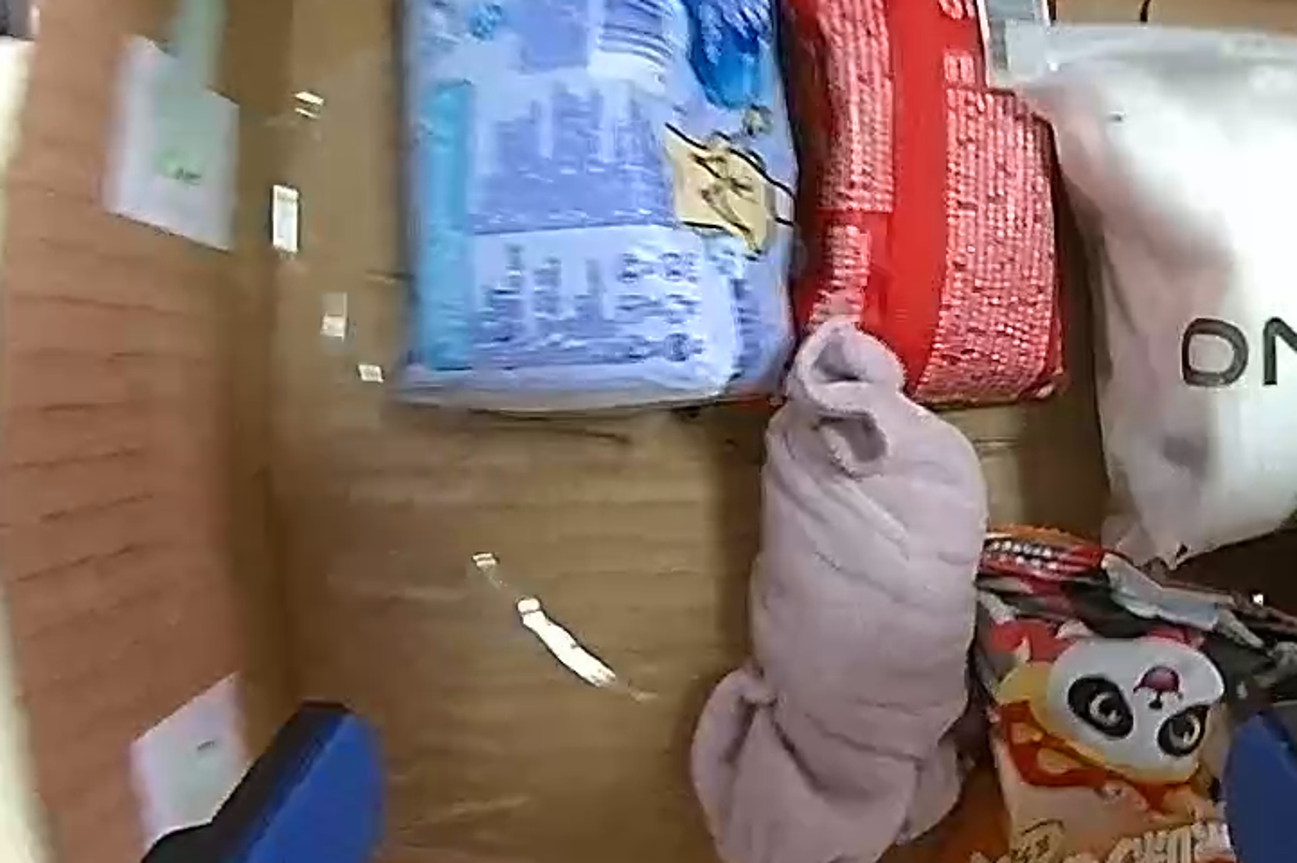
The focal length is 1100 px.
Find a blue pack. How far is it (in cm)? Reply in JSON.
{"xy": [589, 151], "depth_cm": 21.4}
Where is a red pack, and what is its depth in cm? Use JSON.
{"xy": [930, 177], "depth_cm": 23.8}
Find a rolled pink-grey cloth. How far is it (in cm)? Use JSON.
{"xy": [851, 628], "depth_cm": 23.5}
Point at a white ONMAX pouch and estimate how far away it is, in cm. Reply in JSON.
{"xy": [1290, 268], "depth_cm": 22.8}
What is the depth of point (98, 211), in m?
0.16
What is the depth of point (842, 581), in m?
0.24
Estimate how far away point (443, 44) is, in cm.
21.7
